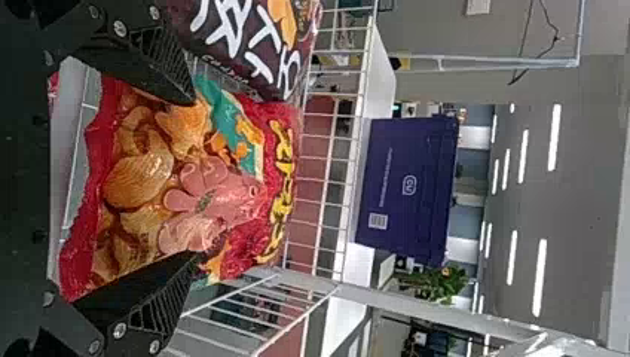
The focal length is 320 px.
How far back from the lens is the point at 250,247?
roughly 26.7 cm

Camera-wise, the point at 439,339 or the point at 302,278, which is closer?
the point at 302,278

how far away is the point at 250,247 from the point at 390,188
roughly 99.4 cm

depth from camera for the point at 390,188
roughly 120.8 cm

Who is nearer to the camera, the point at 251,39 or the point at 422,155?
the point at 251,39

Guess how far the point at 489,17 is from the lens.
roughly 191.3 cm

